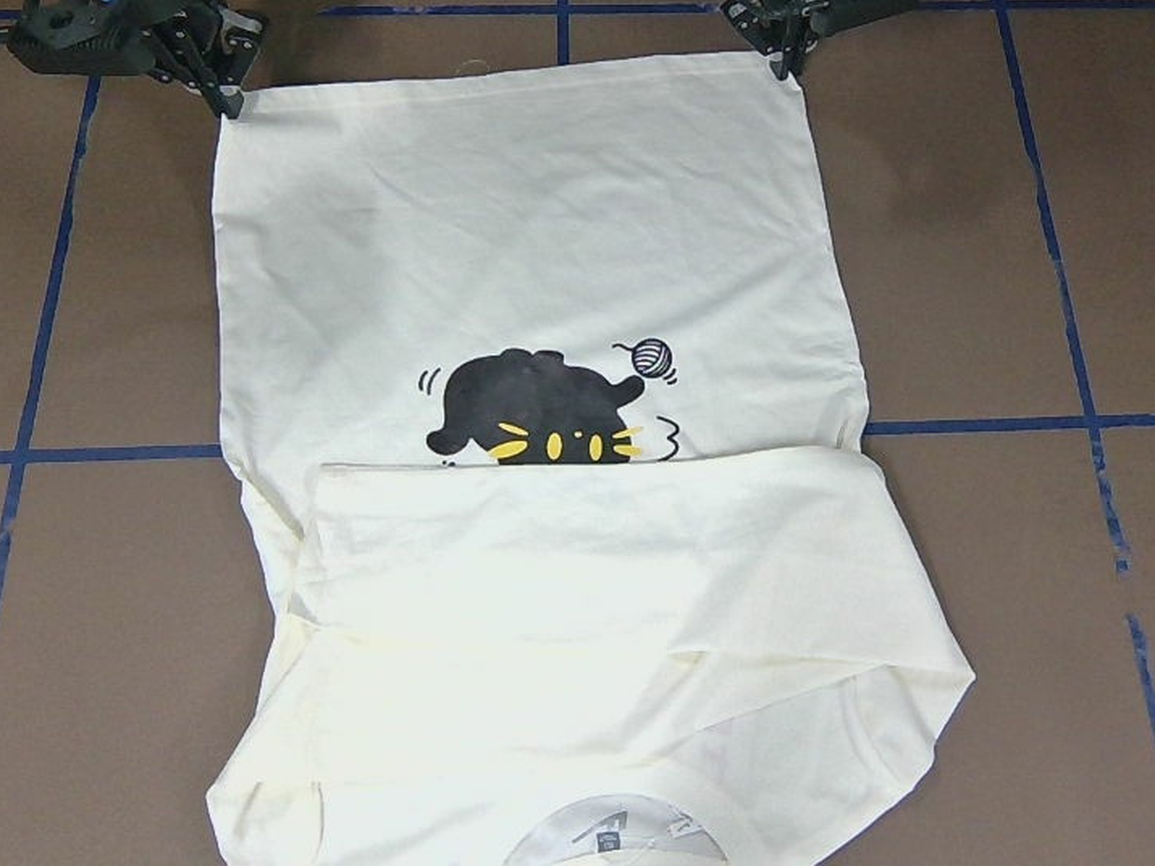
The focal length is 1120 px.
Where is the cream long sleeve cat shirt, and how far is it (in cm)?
(580, 538), 79.8 cm
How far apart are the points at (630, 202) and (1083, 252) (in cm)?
37.6
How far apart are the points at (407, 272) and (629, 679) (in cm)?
35.3
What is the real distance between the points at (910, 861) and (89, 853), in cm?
52.6
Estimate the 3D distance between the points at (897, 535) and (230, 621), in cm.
46.8
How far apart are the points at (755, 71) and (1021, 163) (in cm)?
24.2
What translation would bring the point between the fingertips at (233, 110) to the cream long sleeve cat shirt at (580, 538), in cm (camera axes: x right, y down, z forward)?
27.2, 31.7, -6.5
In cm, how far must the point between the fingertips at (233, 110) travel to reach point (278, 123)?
4.1
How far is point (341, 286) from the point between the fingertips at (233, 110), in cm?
15.8
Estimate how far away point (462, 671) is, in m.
0.756
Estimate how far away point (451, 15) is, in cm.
99.4
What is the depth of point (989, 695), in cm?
77.3
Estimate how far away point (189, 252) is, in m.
0.881
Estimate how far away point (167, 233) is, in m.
0.888
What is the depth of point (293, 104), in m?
0.907
